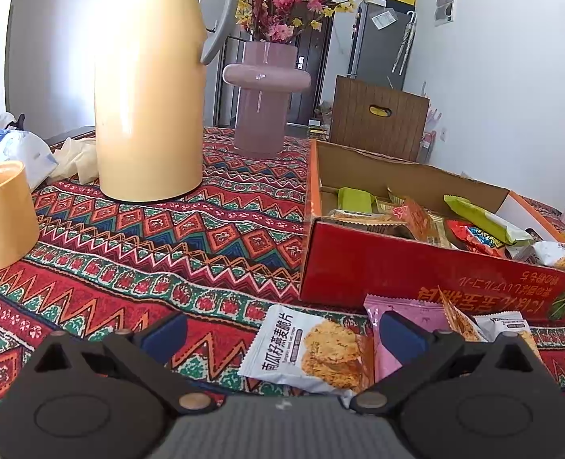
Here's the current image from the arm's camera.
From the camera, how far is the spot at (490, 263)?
7.2 inches
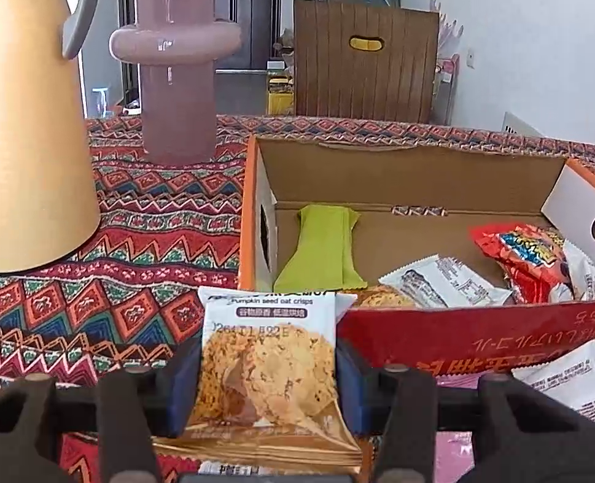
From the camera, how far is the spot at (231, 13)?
167.3 inches
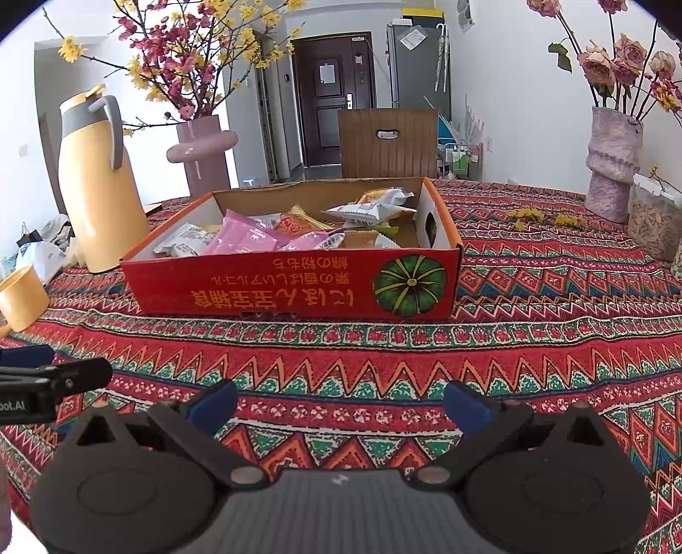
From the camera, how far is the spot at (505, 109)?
48.9 inches
